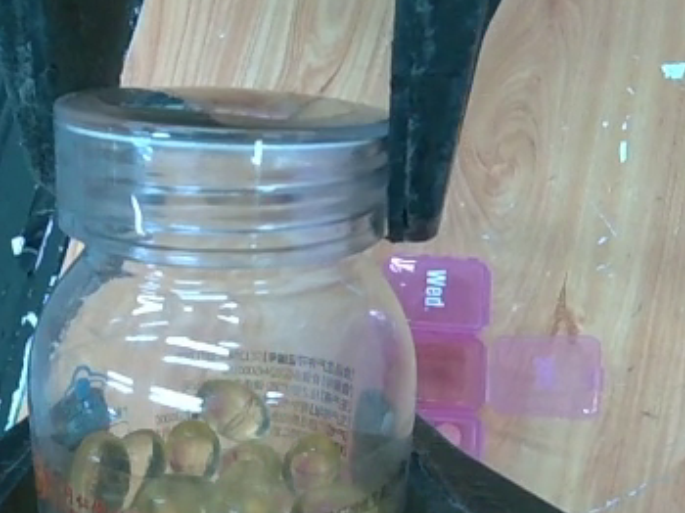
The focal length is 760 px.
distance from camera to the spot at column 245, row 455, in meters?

About 0.079 meters.

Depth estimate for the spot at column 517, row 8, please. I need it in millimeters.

About 335 millimeters.

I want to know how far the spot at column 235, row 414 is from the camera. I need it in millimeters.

About 79 millimeters.

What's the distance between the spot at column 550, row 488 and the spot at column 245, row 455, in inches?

About 9.5 inches.

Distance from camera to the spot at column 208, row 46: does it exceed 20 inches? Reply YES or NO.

NO.

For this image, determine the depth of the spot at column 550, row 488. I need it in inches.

About 11.6 inches.

